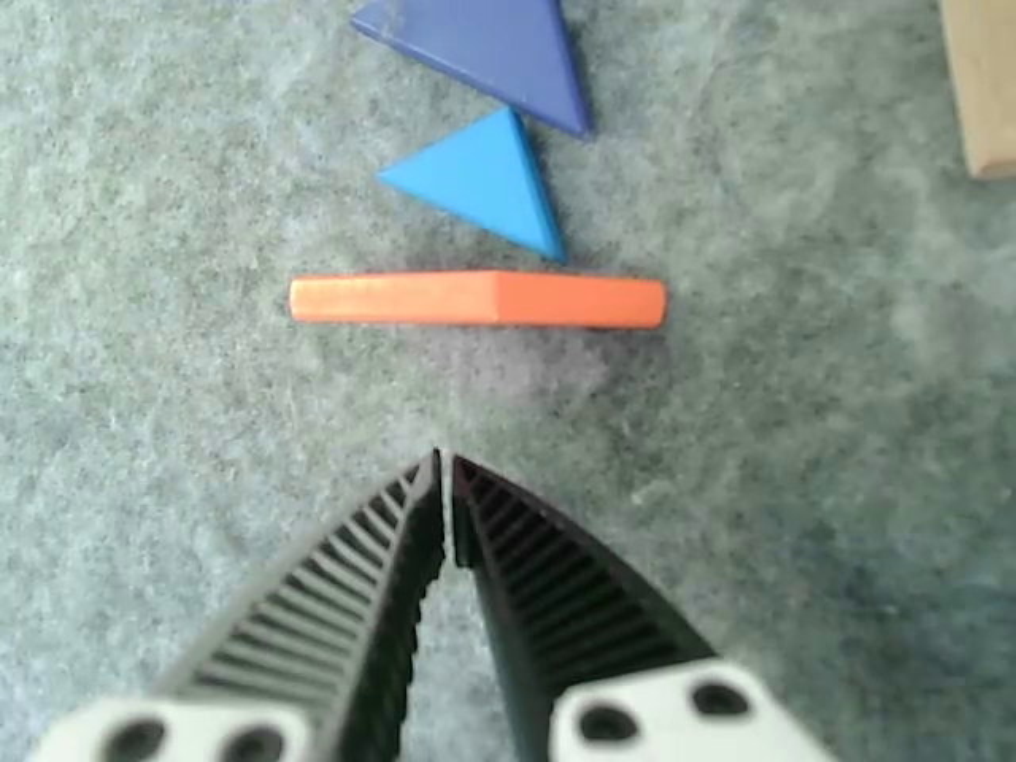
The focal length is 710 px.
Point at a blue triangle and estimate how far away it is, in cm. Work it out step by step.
Pixel: (481, 180)
Endpoints: (470, 221), (518, 116)
Size in the image = √((518 − 470)² + (221 − 116)²) = 115 px
True size ≈ 2.6 cm
Distance from the camera = focal length × true size ÷ size in the image = 710 × 2.6 ÷ 115 = 16.1 cm
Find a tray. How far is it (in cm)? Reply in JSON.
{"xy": [985, 80], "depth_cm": 12.6}
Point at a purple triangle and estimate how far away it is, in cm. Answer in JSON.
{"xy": [475, 43], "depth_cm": 16.7}
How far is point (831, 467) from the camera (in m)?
0.145
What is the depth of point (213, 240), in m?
0.204
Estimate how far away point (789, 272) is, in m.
0.149
